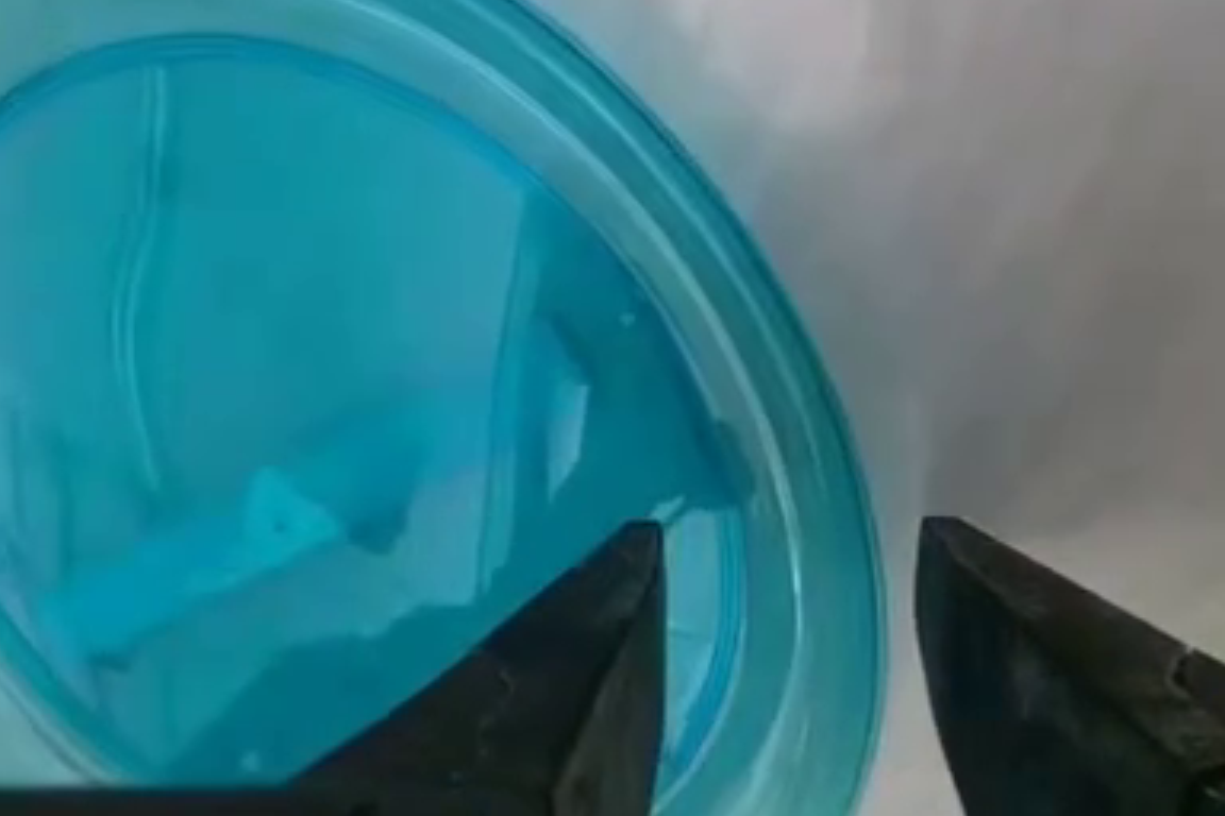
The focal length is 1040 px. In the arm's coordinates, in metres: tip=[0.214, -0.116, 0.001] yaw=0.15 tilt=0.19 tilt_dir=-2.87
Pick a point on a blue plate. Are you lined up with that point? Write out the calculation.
Blue plate: at (250, 409)
Where the gripper would land: (810, 515)
Offset right in the picture: about -0.072 m
Offset up in the picture: about 0.007 m
Picture right, in the arm's axes = (cos(yaw), sin(yaw)) = (cos(0.15), sin(0.15)) = (0.989, 0.149)
Picture up, in the arm's axes = (-sin(yaw), cos(yaw)) = (-0.149, 0.989)
Move = offset right * picture right + offset up * picture up = -0.072 * (0.989, 0.149) + 0.007 * (-0.149, 0.989) = (-0.072, -0.004) m
Goal = tip + move = (0.214, -0.116) + (-0.072, -0.004) = (0.142, -0.120) m
Length of the move = sqrt((-0.072)^2 + (-0.004)^2) = 0.072 m
Lined up (within 0.02 m)? 0.072 >= 0.02, so no
